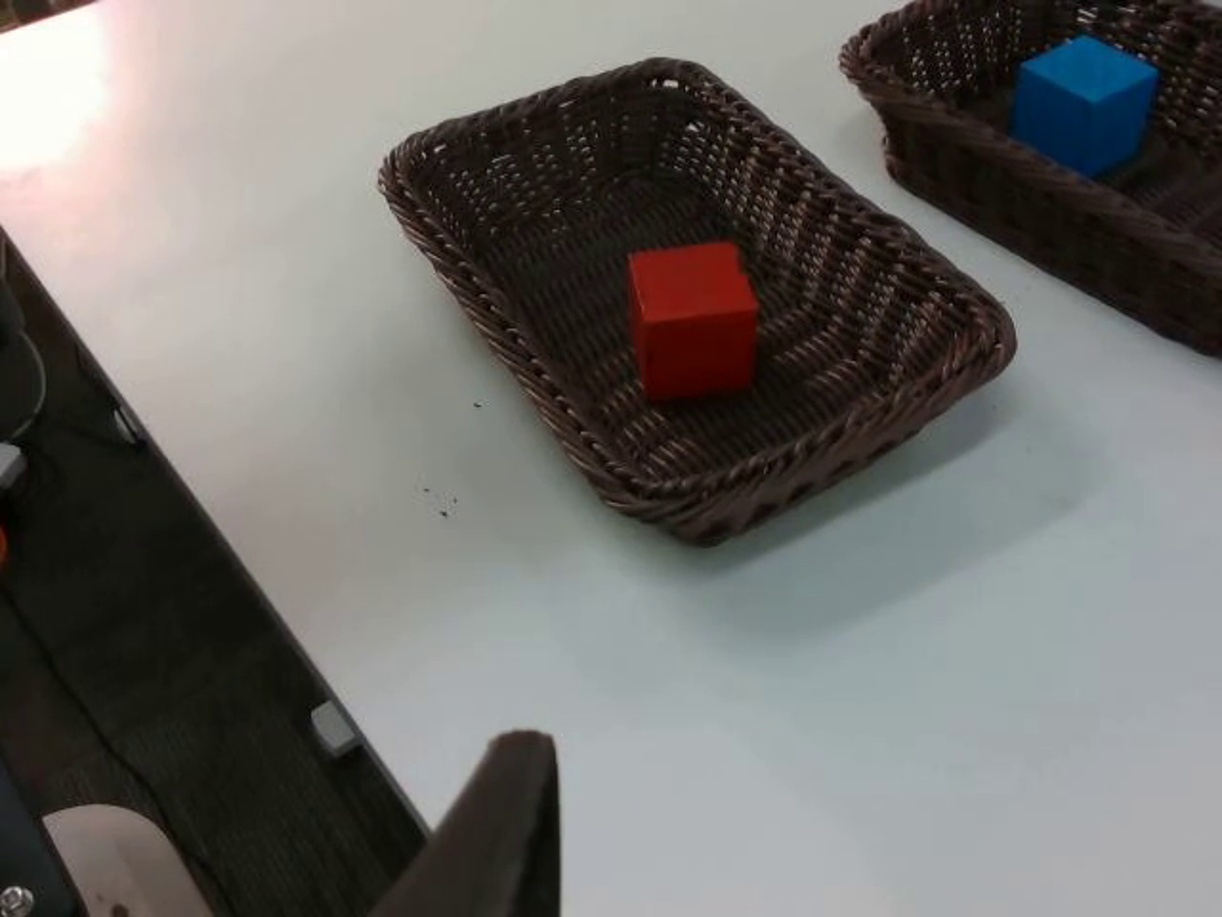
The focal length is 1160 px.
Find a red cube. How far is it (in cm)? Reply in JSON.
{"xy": [695, 318], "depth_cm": 49.8}
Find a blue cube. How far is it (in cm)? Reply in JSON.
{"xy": [1083, 106], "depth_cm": 58.7}
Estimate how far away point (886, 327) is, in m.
0.53
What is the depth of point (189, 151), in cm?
70.9
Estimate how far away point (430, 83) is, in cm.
75.2
